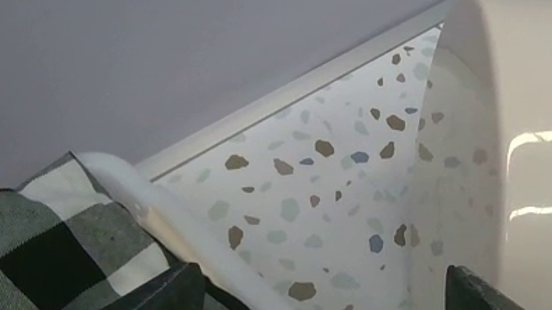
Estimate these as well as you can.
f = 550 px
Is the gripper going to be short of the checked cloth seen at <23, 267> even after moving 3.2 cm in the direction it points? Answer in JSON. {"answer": true}
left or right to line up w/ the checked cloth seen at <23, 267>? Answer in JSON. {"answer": "left"}
